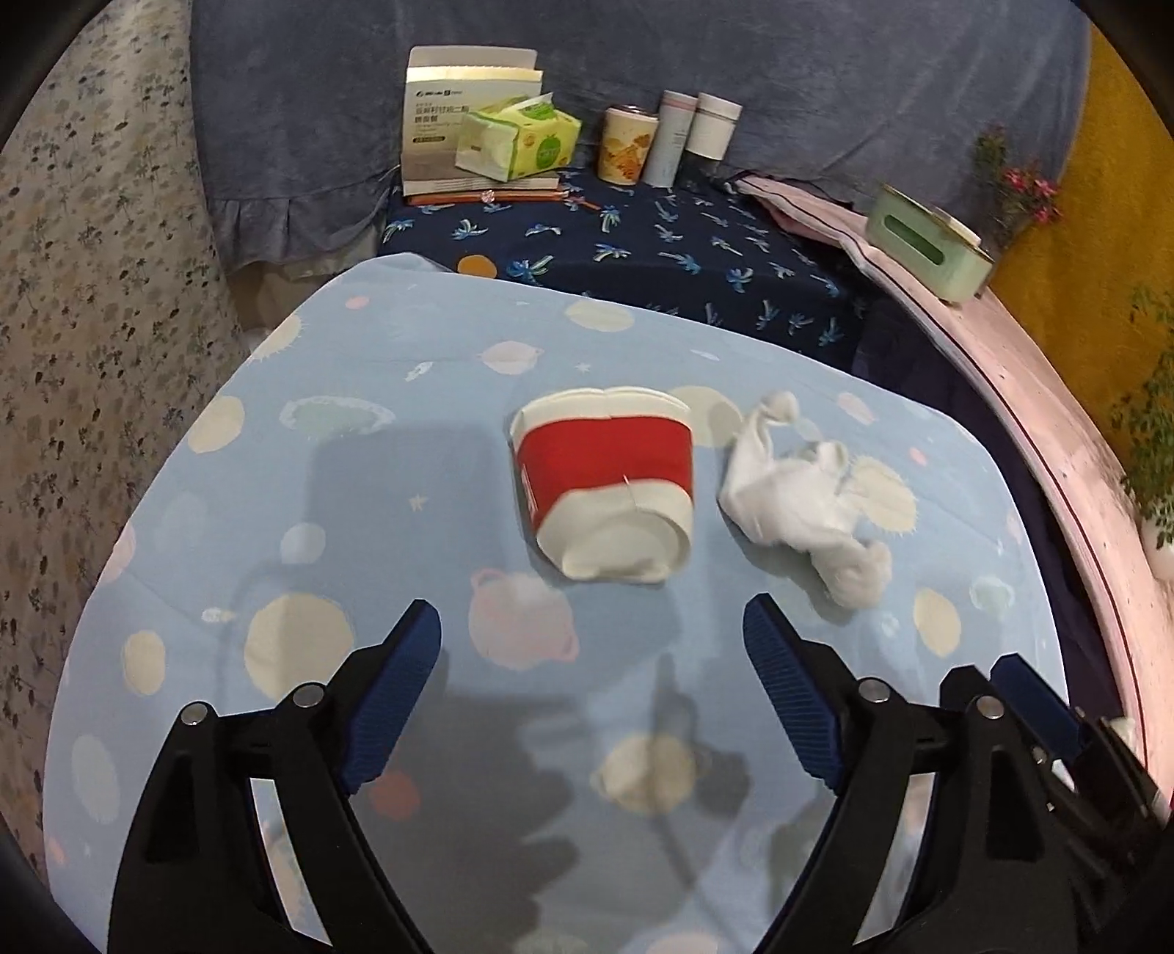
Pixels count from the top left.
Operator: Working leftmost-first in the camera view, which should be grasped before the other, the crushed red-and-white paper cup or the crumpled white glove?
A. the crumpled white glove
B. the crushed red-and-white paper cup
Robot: B
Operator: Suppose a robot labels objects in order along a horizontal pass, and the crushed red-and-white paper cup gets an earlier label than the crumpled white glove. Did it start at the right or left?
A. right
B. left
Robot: B
